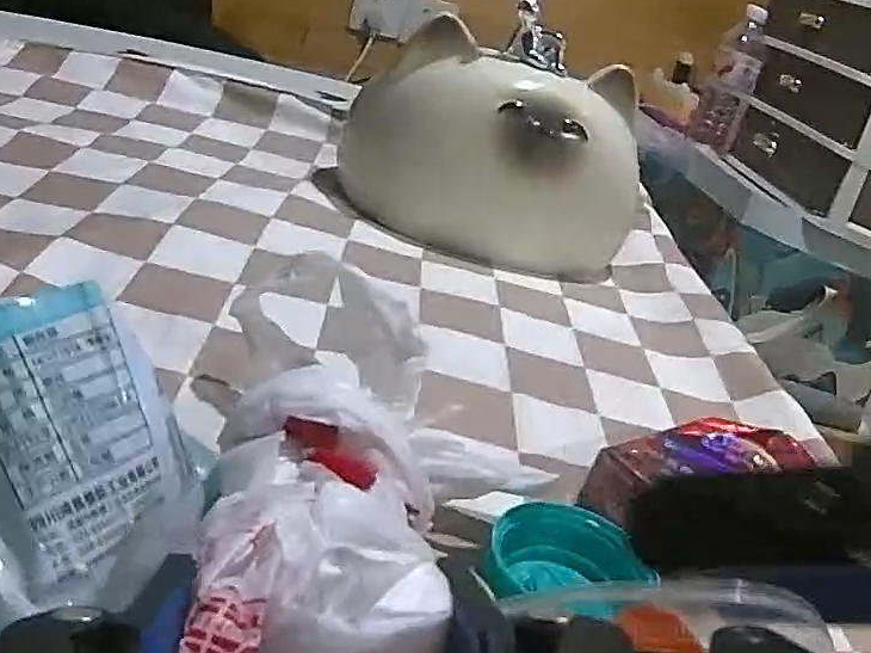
pixel of the teal lid = x=568, y=549
the cat-shaped ceramic bowl @ x=495, y=166 length estimate = 0.170 m
pixel of the knotted white plastic bag = x=319, y=574
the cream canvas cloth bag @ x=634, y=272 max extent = no cream canvas cloth bag visible
